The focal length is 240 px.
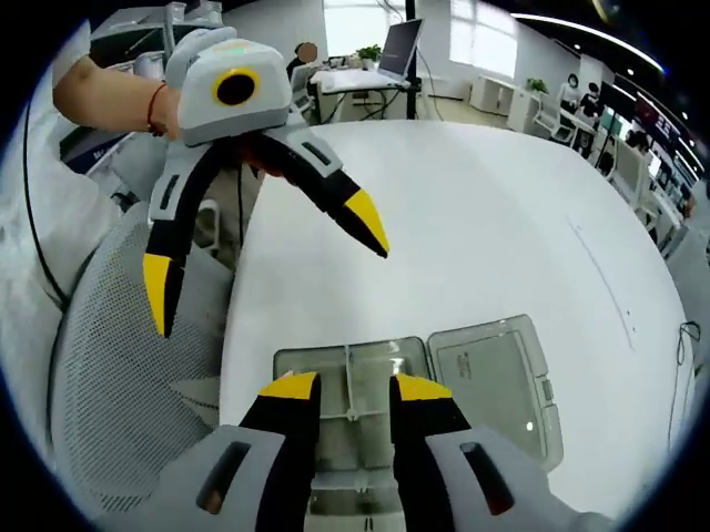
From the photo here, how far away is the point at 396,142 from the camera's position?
47.6cm

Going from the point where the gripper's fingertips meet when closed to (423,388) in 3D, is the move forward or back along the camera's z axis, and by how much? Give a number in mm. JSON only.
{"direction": "back", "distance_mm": 36}

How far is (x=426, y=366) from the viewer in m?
0.160

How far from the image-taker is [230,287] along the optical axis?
0.882ft

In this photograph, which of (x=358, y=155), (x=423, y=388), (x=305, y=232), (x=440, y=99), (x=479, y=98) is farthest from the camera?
(x=440, y=99)

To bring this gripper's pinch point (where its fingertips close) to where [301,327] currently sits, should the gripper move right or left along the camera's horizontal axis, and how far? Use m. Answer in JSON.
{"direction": "left", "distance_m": 0.060}

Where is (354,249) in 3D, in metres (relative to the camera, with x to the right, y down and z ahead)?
(-0.002, -0.025, 0.286)

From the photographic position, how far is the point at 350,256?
0.281 m

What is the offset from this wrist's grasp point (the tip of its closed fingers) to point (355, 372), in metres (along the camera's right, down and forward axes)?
(-0.004, 0.031, 0.073)

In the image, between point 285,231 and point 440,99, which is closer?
point 285,231

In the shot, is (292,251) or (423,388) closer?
(423,388)

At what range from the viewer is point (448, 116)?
9.178ft

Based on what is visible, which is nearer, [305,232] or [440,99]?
[305,232]

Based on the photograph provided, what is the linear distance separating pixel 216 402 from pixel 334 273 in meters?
0.207

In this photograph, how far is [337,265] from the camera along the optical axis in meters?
0.274

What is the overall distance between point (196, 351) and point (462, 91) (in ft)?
17.709

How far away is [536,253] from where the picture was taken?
26.7cm

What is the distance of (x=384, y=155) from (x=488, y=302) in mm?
349

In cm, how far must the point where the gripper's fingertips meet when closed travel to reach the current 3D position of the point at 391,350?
5.4

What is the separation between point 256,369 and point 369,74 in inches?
38.29

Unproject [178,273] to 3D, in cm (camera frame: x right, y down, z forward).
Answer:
(-10.6, 0.1, 11.1)

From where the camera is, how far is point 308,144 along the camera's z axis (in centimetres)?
15.2

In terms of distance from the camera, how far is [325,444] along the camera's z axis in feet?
0.522

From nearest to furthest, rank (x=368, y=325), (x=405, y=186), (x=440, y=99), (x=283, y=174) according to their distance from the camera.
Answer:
1. (x=283, y=174)
2. (x=368, y=325)
3. (x=405, y=186)
4. (x=440, y=99)

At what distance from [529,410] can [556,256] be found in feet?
0.799

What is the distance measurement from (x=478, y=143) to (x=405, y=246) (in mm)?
446

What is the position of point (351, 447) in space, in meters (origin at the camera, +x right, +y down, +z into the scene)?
(-0.004, 0.150, 0.157)
